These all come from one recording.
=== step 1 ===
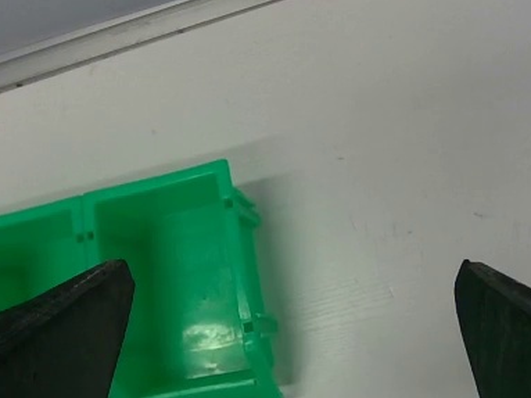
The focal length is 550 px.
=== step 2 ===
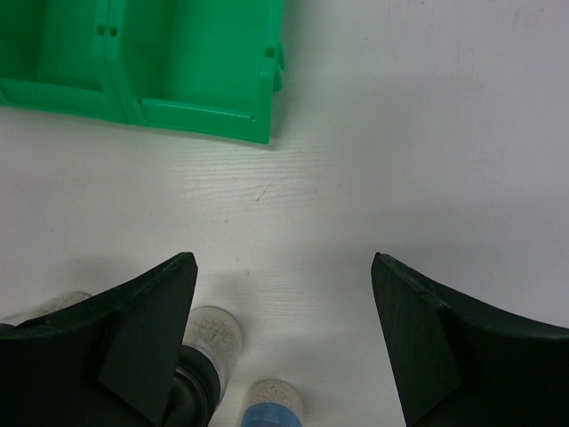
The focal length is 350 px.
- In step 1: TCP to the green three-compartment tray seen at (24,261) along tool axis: 0.195m
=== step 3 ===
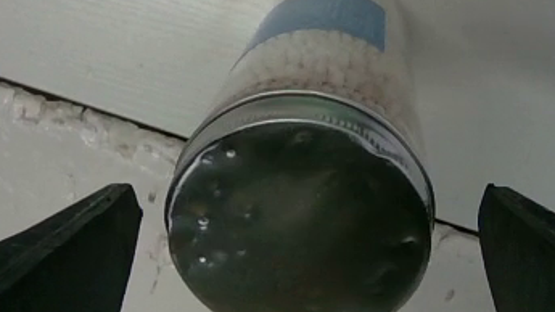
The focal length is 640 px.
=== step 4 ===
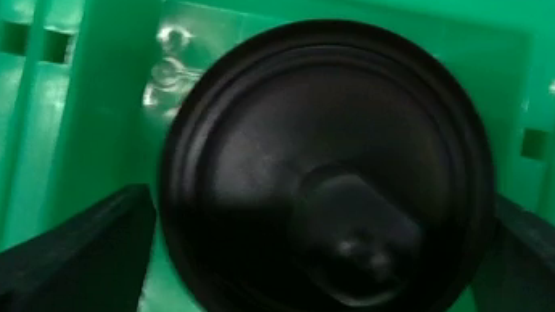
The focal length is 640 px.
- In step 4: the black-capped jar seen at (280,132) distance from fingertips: 0.047m
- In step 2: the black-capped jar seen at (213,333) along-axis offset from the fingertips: 0.028m
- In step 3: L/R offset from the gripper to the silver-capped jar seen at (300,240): 0.001m left
